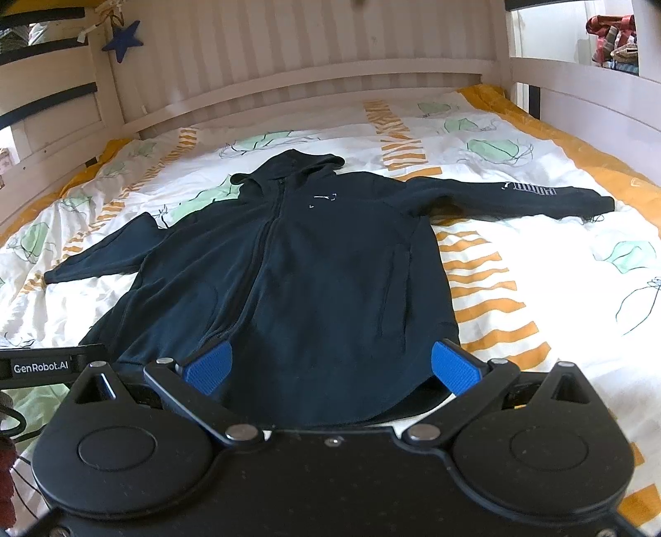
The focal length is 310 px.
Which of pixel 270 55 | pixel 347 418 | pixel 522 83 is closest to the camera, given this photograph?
pixel 347 418

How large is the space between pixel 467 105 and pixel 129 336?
1.19m

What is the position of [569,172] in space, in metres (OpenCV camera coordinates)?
(0.465, -0.199, 0.452)

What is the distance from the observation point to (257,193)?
1.871 feet

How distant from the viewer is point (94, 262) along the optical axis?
18.10 inches

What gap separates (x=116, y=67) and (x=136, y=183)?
873 mm

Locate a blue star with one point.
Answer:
(122,39)

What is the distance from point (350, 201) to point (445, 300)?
0.24 metres

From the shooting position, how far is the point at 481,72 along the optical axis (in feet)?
3.28

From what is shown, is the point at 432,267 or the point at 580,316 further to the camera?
the point at 432,267

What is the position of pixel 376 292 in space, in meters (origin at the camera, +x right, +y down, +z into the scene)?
(0.042, 0.019, 0.305)

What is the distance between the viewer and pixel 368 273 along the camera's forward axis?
1.080ft

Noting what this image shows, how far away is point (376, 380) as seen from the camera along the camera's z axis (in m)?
0.22

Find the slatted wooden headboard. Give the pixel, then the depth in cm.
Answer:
(288,74), 109.4 cm

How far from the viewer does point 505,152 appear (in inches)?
22.33

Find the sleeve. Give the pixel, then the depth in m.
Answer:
(533, 191), 0.405 m

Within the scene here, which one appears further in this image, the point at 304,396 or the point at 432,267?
the point at 432,267

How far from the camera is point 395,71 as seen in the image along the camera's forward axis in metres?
1.06

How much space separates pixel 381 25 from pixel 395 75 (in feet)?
0.78

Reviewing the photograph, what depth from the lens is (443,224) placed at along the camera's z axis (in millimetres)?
385
